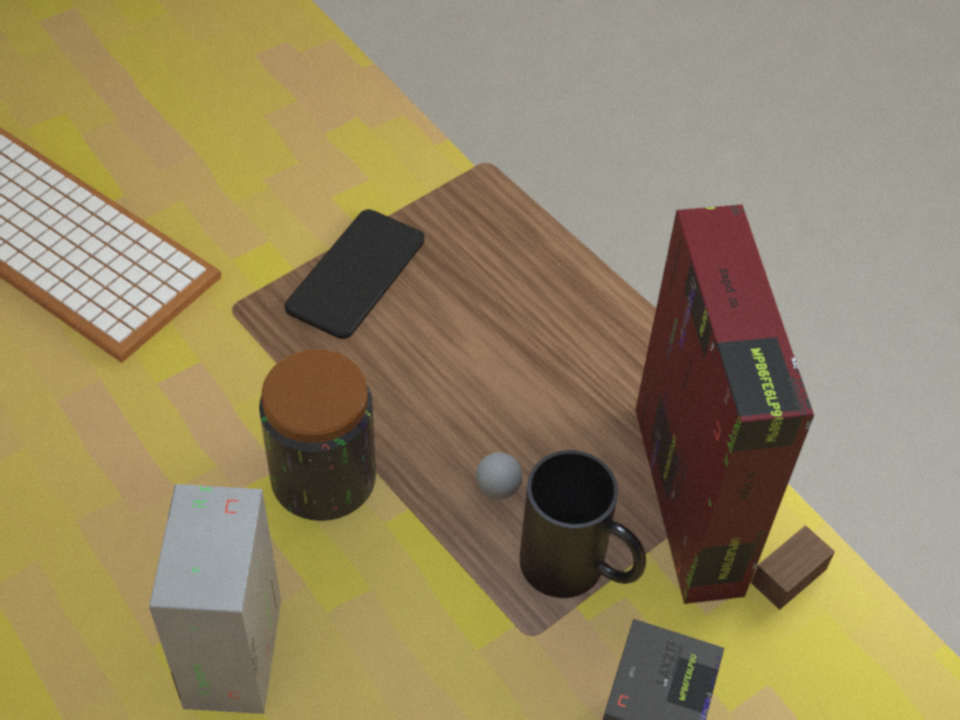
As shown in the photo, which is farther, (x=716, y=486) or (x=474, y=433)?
(x=474, y=433)

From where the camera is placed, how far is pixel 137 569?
1.166 meters

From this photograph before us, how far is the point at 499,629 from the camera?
1.143 m

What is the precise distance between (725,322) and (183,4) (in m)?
0.858

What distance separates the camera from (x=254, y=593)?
3.313 ft

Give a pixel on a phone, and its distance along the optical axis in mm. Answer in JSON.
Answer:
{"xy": [354, 274], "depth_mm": 1350}

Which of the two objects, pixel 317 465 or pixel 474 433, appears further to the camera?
pixel 474 433

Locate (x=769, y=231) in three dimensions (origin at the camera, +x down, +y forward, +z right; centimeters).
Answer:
(-20.1, 222.9, 45.2)

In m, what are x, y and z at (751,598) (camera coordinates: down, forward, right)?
(0.195, 1.167, 0.222)

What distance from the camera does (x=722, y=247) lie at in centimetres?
104.4

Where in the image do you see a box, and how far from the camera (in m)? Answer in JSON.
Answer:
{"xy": [217, 598], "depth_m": 0.964}

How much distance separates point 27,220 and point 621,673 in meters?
0.744

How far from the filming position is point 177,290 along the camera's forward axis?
52.09 inches

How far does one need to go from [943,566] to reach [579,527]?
98.1 cm

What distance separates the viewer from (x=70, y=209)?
54.25 inches

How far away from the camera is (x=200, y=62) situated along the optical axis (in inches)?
60.41

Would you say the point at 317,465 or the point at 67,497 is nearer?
the point at 317,465

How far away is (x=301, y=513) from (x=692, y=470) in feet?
1.074

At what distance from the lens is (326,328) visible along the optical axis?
1.311 m
